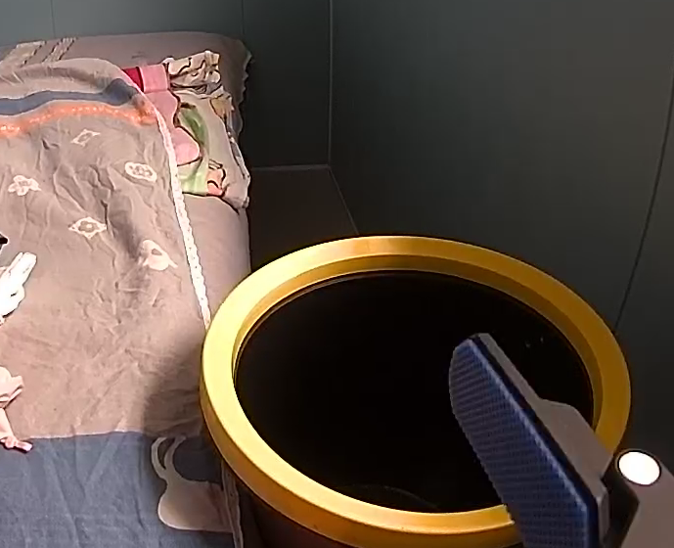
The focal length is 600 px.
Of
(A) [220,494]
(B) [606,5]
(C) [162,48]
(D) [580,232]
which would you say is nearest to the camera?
(A) [220,494]

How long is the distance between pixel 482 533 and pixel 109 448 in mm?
235

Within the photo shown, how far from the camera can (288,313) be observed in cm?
43.6

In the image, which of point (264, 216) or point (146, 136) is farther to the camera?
point (264, 216)

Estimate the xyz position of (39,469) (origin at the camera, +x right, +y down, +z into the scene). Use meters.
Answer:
(-0.181, 0.133, 0.338)

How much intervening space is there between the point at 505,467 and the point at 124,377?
372 mm

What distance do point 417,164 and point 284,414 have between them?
0.718 meters

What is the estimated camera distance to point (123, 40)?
154.9 centimetres

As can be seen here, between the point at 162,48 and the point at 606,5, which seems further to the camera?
the point at 162,48

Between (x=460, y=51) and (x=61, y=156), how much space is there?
58.2 centimetres

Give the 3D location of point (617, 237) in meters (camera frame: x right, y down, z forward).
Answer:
(0.260, -0.023, 0.511)

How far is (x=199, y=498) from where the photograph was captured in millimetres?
347

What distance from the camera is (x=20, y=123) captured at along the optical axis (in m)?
0.828

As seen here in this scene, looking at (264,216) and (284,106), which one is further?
(284,106)

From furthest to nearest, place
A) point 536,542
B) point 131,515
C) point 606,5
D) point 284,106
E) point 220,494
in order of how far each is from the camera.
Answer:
1. point 284,106
2. point 606,5
3. point 220,494
4. point 131,515
5. point 536,542

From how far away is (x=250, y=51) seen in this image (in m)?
1.747

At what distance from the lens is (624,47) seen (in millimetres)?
457

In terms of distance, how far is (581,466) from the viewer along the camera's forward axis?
0.277 ft

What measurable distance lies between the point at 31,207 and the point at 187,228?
0.632 feet

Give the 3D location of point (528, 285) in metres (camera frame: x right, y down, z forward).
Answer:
(0.146, 0.012, 0.442)

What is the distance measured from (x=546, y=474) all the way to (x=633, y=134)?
46.4cm

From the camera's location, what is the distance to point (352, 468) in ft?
1.753

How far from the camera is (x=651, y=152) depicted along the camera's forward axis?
44.6 cm
